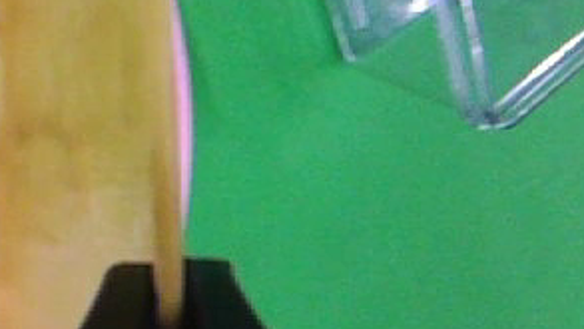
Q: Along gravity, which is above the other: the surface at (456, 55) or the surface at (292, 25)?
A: The surface at (456, 55).
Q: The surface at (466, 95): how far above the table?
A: Around 0.047m.
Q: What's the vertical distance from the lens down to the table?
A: Around 0.184m.
